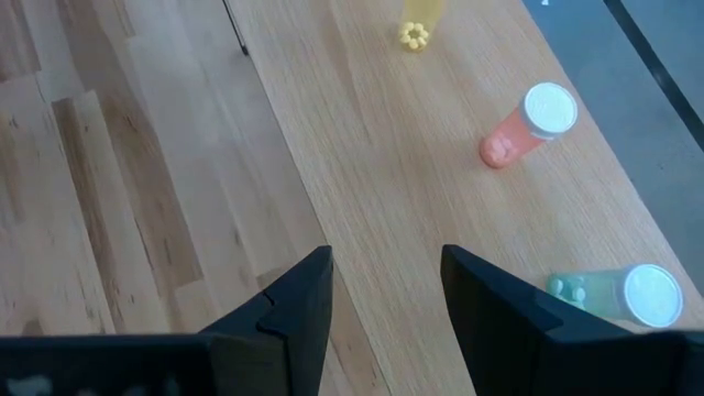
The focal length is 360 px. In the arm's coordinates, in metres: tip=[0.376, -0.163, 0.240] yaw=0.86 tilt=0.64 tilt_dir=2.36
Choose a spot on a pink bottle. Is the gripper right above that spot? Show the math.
Pink bottle: pixel (528, 124)
Going straight down, the gripper lands at: (368, 279)
Offset right in the picture ≈ 0.072 m
Offset up in the picture ≈ 0.070 m
Picture right, in the arm's axes = (cos(yaw), sin(yaw)) = (cos(0.86), sin(0.86)) = (0.652, 0.758)
Picture up, in the arm's axes = (-sin(yaw), cos(yaw)) = (-0.758, 0.652)
Move = offset right × picture right + offset up × picture up = 0.072 × (0.652, 0.758) + 0.070 × (-0.758, 0.652) = (-0.006, 0.100) m
Target = tip + move = (0.376, -0.163) + (-0.006, 0.100) = (0.370, -0.063) m
Distance to move = √((-0.006)² + 0.100²) = 0.100 m
Lined up (within 0.02 m)? 0.100 ≥ 0.02, so no
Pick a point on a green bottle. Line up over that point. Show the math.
Green bottle: pixel (616, 296)
Going straight down, the gripper lands at: (368, 279)
Offset right in the picture ≈ 0.106 m
Offset up in the picture ≈ -0.010 m
Picture right, in the arm's axes = (cos(yaw), sin(yaw)) = (cos(0.86), sin(0.86)) = (0.652, 0.758)
Picture up, in the arm's axes = (-sin(yaw), cos(yaw)) = (-0.758, 0.652)
Move = offset right × picture right + offset up × picture up = 0.106 × (0.652, 0.758) + (-0.010) × (-0.758, 0.652) = (0.077, 0.074) m
Target = tip + move = (0.376, -0.163) + (0.077, 0.074) = (0.453, -0.089) m
Distance to move = √(0.077² + 0.074²) = 0.107 m
Lined up already (within 0.02 m)? 0.107 ≥ 0.02, so no
